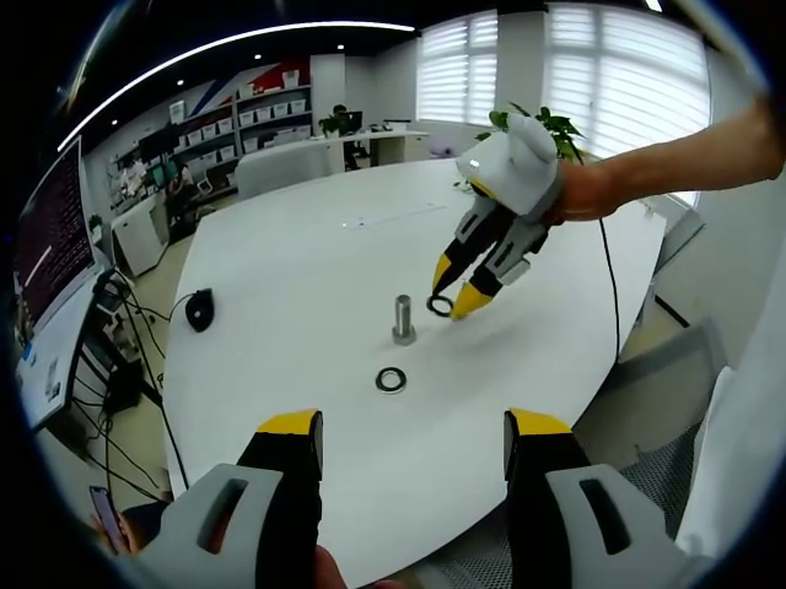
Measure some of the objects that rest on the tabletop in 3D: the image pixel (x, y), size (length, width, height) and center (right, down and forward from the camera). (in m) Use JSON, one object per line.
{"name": "silver metal bolt", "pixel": [403, 333], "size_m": [0.028, 0.020, 0.067], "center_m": [0.015, 0.036, 0.323]}

